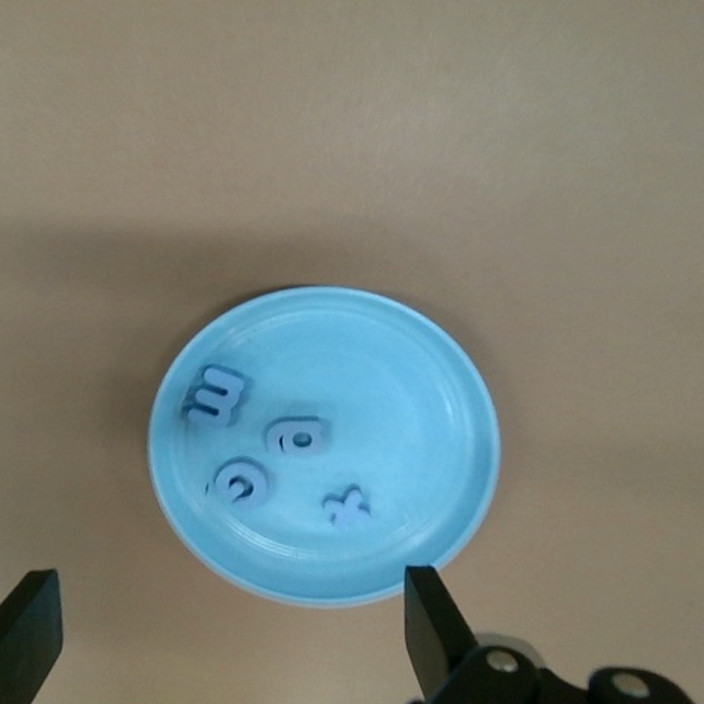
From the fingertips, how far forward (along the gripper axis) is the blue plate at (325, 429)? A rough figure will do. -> About 7 inches.
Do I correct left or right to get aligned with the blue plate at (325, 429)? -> Right.
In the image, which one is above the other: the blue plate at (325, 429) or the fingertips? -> The blue plate at (325, 429).
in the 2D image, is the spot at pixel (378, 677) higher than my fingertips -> No.
